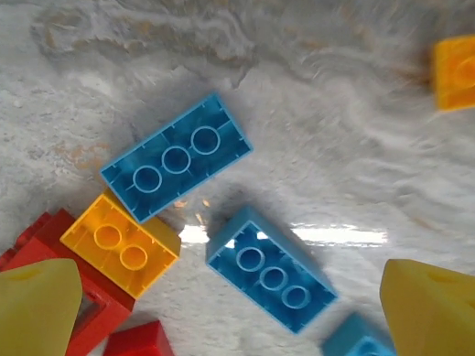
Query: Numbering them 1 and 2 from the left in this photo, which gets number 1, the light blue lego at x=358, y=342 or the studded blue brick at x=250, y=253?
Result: the studded blue brick
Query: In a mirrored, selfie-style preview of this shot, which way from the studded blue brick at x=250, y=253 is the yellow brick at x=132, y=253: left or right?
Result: right
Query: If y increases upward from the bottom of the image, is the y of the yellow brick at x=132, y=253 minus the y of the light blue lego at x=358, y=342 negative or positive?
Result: positive
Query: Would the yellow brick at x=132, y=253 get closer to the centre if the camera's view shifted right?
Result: no
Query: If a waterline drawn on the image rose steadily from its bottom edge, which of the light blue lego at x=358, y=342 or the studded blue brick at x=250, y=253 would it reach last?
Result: the studded blue brick
